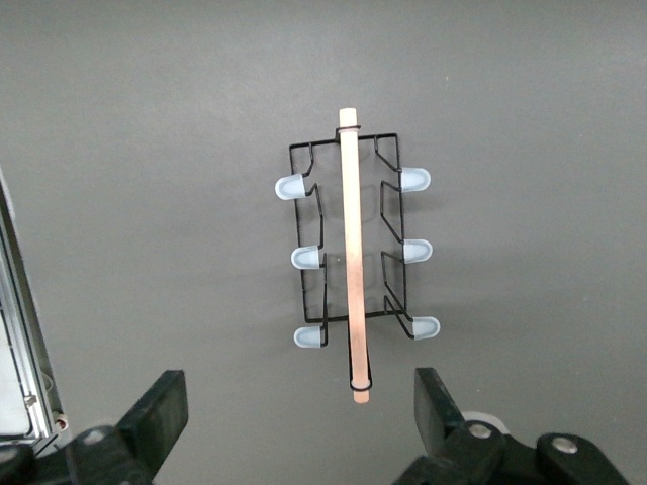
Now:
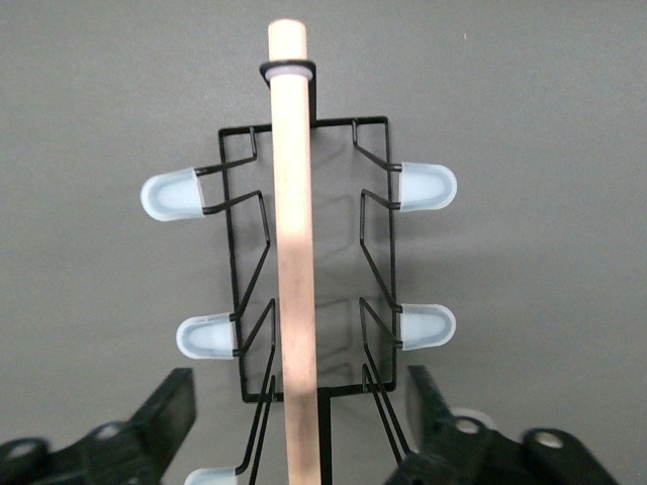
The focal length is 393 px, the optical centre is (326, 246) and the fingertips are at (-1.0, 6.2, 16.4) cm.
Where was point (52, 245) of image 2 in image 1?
[181, 222]
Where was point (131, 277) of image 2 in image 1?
[232, 241]
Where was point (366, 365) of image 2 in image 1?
[387, 296]
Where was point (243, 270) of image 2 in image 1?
[305, 234]
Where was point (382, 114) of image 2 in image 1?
[393, 131]
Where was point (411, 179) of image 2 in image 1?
[407, 176]
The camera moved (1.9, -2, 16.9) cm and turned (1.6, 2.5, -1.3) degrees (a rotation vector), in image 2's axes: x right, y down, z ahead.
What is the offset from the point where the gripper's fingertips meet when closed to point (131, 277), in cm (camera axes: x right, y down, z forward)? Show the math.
In image 1: (232, 241)
Lens distortion: small
Corrected for the turn = (232, 241) rotated by (-1.6, -2.5, 1.3) degrees = (214, 250)
Shift in x = 214 - 131 = 83 px
Pixels from centre = 214 - 326 = -112 px
Depth = (focal length * move right - pixels from centre * move ahead) / shift = (393 * 1.9 - (-112) * 16.9) / 83 = (746.7 - (-1892.8)) / 83 = 2639.5 / 83 = 31.8 cm
Right of the camera = (x - centre x) * depth / focal length = (131 - 326) * 31.8 / 393 = -15.8 cm
Down from the camera = (y - centre y) * depth / focal length = (277 - 246) * 31.8 / 393 = 2.5 cm
From the fingertips = (right, down, depth) - fingertips = (-15.8, 2.5, 31.8) - (-1.0, 6.2, 16.4) = (-14.8, -3.7, 15.4) cm
Is that point where the fingertips would close? no
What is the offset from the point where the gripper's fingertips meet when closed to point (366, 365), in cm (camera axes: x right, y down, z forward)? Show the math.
In image 1: (387, 296)
Lens distortion: small
Corrected for the turn = (387, 296) rotated by (-1.6, -2.5, 1.3) degrees = (368, 308)
Shift in y = 308 - 365 = -57 px
Pixels from centre = 308 - 246 = 62 px
Depth = (focal length * move down - pixels from centre * move ahead) / shift = (393 * (-2) - 62 * 16.9) / (-57) = (-786 - 1047.8) / (-57) = -1833.8 / (-57) = 32.2 cm
Right of the camera = (x - centre x) * depth / focal length = (366 - 326) * 32.2 / 393 = 3.3 cm
Down from the camera = (y - centre y) * depth / focal length = (365 - 246) * 32.2 / 393 = 9.8 cm
From the fingertips = (right, down, depth) - fingertips = (3.3, 9.8, 32.2) - (-1.0, 6.2, 16.4) = (4.3, 3.6, 15.8) cm
Is that point where the fingertips would close? no
